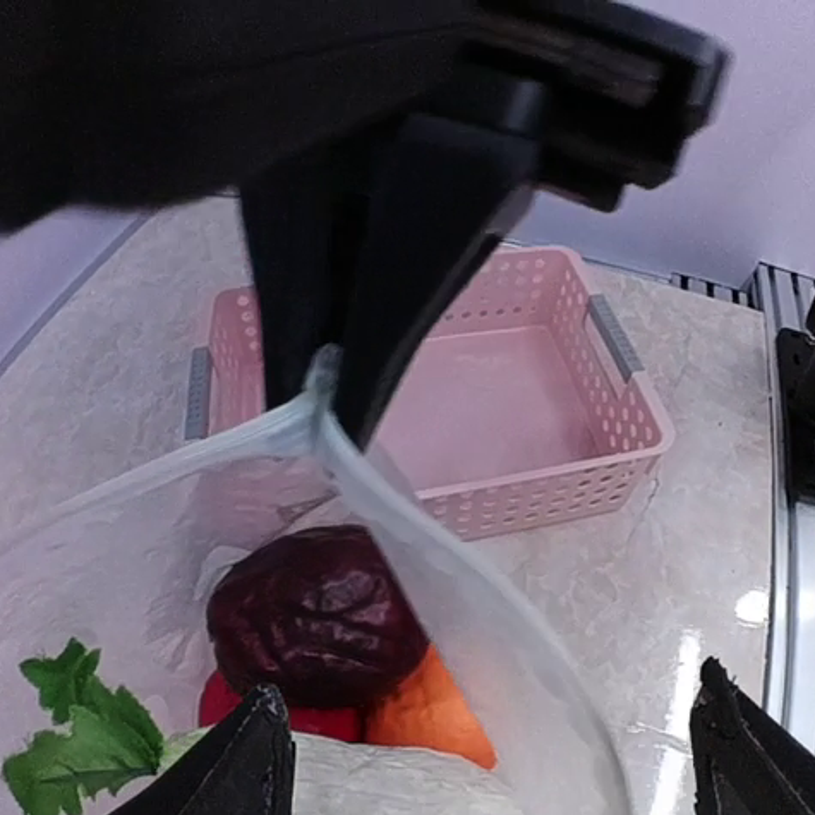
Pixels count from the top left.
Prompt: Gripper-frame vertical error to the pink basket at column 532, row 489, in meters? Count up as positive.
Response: -0.110

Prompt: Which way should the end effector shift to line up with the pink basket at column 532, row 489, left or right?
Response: right

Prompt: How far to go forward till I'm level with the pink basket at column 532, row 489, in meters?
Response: 0.237

